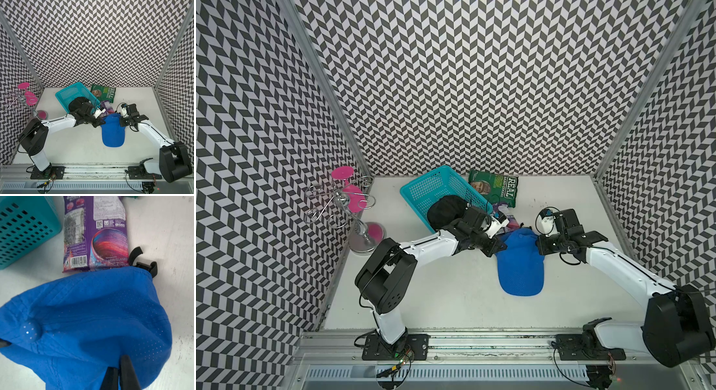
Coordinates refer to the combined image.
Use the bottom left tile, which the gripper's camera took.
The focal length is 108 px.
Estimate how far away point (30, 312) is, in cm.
9.1
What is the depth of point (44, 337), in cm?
8.9
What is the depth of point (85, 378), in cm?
6.6
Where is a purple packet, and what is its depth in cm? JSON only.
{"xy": [95, 229], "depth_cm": 19.2}
